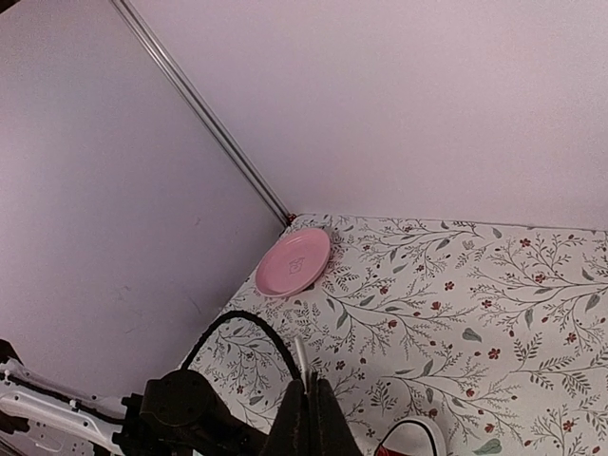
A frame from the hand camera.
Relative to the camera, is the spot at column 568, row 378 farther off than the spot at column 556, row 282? No.
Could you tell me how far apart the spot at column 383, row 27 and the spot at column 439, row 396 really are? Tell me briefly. Roughly 49.1 centimeters.
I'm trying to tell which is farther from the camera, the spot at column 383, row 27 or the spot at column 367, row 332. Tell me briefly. I'd go with the spot at column 367, row 332.
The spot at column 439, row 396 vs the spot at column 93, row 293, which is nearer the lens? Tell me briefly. It looks like the spot at column 439, row 396 is nearer.
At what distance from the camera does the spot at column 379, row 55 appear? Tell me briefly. About 41.1 centimeters from the camera.
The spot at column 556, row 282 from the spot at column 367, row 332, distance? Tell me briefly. I get 30.3 centimeters.
